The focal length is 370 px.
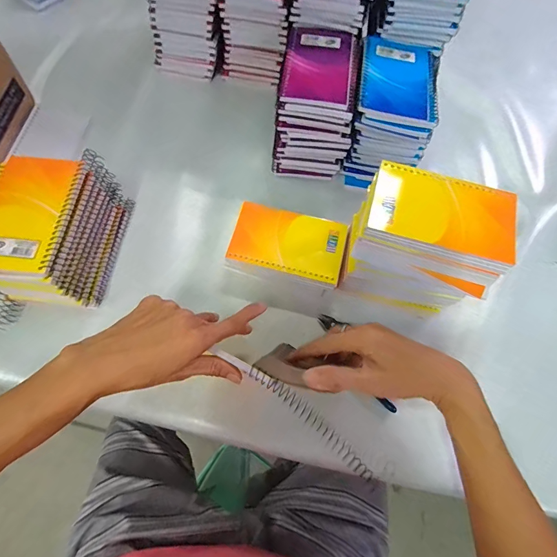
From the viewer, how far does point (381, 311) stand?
0.444 m

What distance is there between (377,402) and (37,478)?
1.162m

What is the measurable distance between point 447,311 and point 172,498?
0.438 m

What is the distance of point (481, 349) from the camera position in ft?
1.479

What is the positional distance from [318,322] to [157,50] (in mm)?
489

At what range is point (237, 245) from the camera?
429 mm

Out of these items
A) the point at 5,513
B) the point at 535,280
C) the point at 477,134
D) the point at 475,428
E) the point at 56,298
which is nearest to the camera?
the point at 475,428

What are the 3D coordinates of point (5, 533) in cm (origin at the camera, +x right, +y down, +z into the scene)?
(-75.9, 70.9, 102.1)

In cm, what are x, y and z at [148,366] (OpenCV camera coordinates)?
(-10.5, 7.1, 29.6)

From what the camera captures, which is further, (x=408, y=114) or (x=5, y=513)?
(x=5, y=513)

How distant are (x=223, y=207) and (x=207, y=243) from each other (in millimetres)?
62

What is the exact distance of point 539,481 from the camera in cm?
38.4

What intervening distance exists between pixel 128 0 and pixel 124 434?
774mm

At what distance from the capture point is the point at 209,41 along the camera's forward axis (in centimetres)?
54.6

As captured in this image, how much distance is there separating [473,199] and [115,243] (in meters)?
0.402

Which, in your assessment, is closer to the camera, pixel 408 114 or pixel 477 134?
pixel 408 114

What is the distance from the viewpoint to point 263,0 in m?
0.476

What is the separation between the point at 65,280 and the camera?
371 mm

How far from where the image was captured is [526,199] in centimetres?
51.1

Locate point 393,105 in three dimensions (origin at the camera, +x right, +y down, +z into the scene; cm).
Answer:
(13.5, -20.2, 43.0)

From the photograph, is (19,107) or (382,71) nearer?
(382,71)

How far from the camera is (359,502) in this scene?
50.5 cm

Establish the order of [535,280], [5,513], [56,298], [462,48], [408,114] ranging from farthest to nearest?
[5,513] > [462,48] > [535,280] > [408,114] > [56,298]
